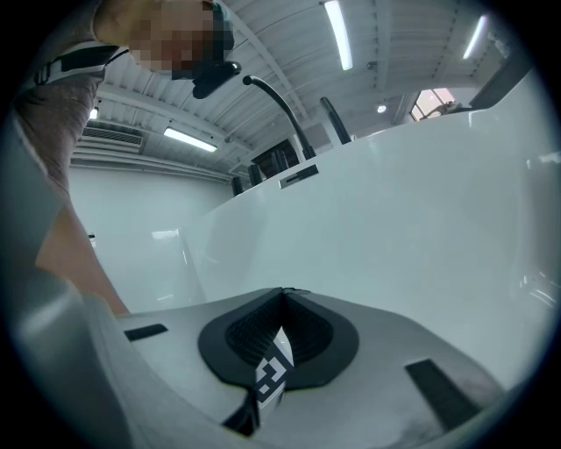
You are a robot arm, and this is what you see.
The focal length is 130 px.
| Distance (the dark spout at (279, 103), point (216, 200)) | 155.0 in. |
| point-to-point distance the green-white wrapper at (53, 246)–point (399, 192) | Green-white wrapper not found. |
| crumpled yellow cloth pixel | Not in view. |
